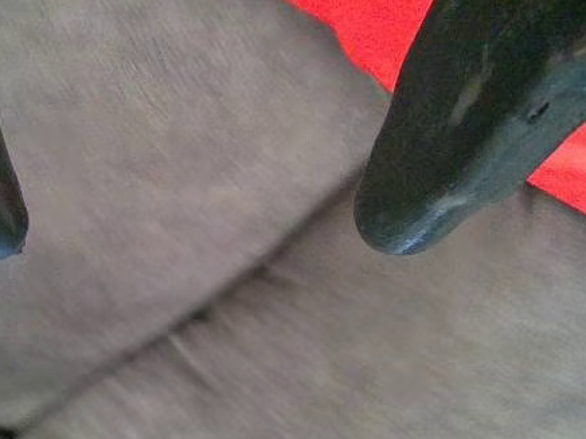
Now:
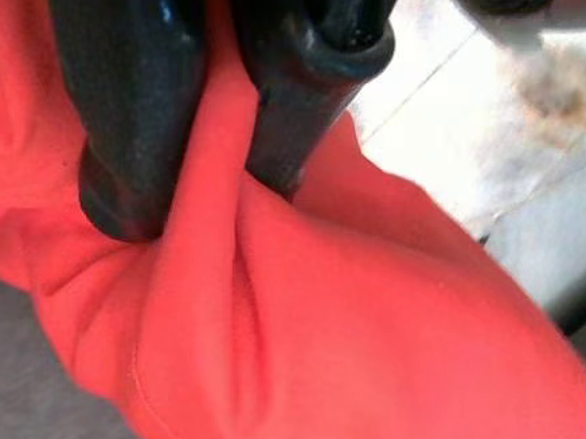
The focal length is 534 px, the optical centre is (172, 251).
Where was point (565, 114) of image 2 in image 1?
out of view
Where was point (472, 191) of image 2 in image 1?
out of view
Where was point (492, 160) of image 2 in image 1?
out of view
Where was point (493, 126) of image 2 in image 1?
out of view
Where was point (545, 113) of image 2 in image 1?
out of view
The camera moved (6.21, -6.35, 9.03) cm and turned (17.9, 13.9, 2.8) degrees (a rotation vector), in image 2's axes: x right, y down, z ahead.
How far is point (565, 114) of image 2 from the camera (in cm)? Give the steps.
Same point in image 1: out of view, so can't triangulate
Depth by eye ~ 74.3 cm
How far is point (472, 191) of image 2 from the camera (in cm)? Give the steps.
Same point in image 1: out of view, so can't triangulate
Depth by eye ~ 76.4 cm
